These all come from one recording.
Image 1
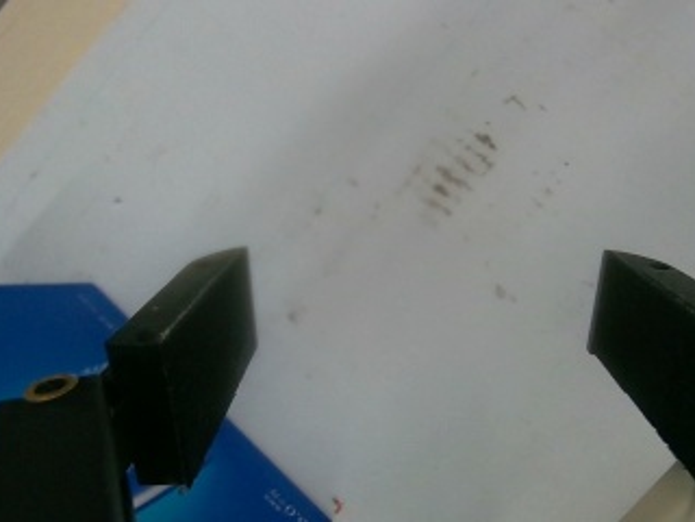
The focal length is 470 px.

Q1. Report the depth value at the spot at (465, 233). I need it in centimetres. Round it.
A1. I'd say 32 cm.

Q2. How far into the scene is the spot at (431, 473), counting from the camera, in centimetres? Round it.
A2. It's roughly 32 cm from the lens.

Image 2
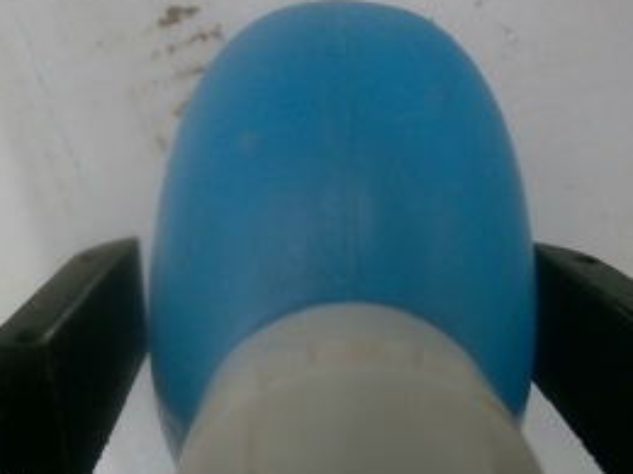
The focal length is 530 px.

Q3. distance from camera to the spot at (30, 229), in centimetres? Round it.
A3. Close to 23 cm.

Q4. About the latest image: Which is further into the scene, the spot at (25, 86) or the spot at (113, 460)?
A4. The spot at (113, 460), it's more distant.

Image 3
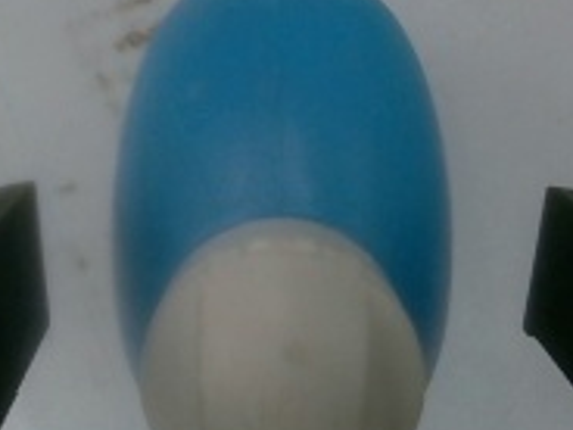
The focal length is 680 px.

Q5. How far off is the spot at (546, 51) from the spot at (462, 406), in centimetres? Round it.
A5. ~15 cm

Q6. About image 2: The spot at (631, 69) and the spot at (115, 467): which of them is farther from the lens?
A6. It's the spot at (115, 467).

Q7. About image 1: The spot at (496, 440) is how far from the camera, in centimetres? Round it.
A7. It's 31 cm away.

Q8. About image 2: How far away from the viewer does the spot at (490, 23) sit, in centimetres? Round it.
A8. I'd estimate 21 cm.

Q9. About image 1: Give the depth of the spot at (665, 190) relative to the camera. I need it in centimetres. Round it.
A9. Close to 30 cm.

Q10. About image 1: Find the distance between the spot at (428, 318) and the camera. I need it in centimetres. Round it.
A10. The depth is 32 cm.

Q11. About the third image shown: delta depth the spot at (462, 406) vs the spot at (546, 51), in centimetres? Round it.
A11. It's 4 cm farther away.

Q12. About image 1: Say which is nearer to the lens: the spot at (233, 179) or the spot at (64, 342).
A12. That would be the spot at (64, 342).

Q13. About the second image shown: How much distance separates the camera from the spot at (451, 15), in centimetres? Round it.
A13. Estimated at 21 cm.

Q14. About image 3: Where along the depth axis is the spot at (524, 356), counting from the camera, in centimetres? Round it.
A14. Roughly 28 cm.

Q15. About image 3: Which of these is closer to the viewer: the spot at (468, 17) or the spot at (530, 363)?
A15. It's the spot at (468, 17).

